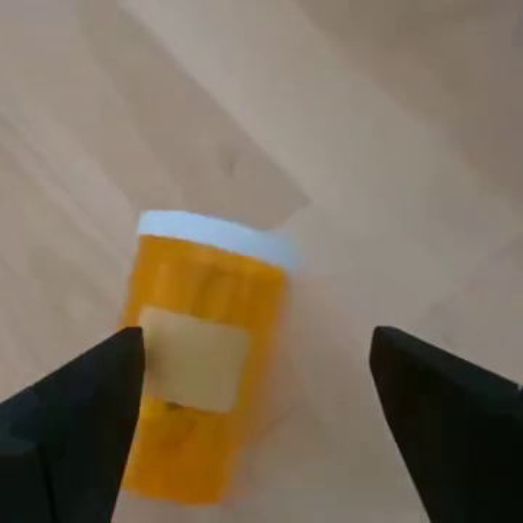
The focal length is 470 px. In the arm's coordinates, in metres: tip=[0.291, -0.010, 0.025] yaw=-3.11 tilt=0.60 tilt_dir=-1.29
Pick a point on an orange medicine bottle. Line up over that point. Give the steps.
Orange medicine bottle: pixel (202, 356)
Where the gripper would land: (261, 347)
Offset right in the image ≈ -0.014 m
Offset up in the image ≈ -0.003 m
Image right, in the arm's axes = (cos(yaw), sin(yaw)) = (cos(-3.11), sin(-3.11)) = (-1.000, -0.032)
Image up, in the arm's axes = (-sin(yaw), cos(yaw)) = (0.032, -1.000)
Move = offset right × image right + offset up × image up = -0.014 × (-1.000, -0.032) + (-0.003) × (0.032, -1.000) = (0.014, 0.003) m
New position = tip + move = (0.291, -0.010) + (0.014, 0.003) = (0.305, -0.007) m
Distance to move = √(0.014² + 0.003²) = 0.014 m
Lined up to begin with (within 0.02 m)? 0.014 < 0.02, so yes
